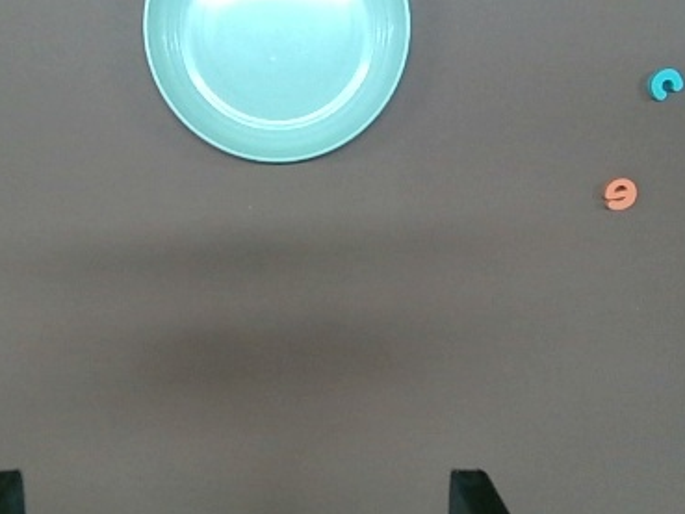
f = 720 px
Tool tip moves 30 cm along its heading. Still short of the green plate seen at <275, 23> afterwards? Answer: yes
